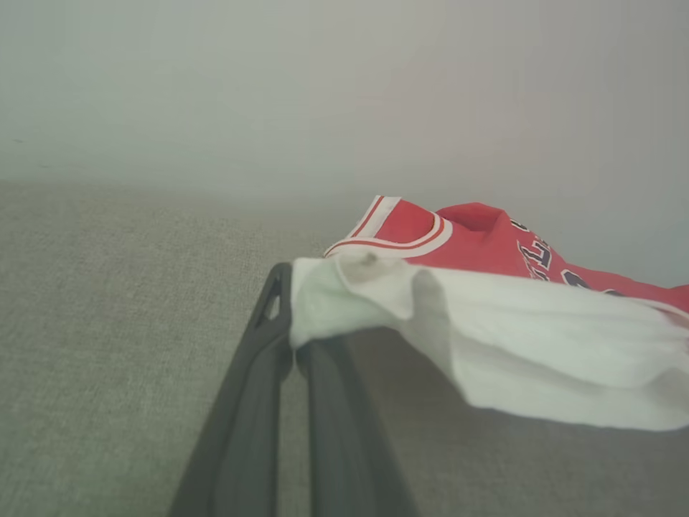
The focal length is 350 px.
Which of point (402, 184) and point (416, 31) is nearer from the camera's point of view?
point (416, 31)

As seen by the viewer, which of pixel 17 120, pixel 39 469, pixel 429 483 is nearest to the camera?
pixel 39 469

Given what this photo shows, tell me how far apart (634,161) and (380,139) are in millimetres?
269

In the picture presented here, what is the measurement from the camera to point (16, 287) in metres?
0.175

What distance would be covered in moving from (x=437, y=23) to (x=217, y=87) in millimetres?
215

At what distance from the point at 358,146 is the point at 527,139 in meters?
0.173

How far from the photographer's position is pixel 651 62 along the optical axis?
32.3 cm

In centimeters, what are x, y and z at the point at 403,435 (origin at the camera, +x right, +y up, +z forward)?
(2.9, -8.7, 18.0)

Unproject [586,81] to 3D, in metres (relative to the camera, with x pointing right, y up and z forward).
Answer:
(0.223, 0.164, 0.336)

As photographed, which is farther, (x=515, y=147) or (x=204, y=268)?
(x=515, y=147)

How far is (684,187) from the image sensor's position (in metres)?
0.408

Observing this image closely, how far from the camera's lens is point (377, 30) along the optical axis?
0.309 meters

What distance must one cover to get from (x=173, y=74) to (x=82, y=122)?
135mm

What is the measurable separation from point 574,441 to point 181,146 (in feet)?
1.408

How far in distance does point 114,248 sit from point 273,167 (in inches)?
8.65

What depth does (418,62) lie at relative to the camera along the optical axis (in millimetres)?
327

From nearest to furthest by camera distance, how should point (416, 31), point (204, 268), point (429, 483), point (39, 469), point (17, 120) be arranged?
point (39, 469) < point (429, 483) < point (204, 268) < point (416, 31) < point (17, 120)

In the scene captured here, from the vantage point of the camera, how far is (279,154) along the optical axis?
0.389 meters

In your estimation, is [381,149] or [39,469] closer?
[39,469]

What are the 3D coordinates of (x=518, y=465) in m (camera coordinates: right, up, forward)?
(0.086, -0.103, 0.185)

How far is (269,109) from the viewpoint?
1.168ft

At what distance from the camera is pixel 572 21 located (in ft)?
0.996

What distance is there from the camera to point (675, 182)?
1.325ft
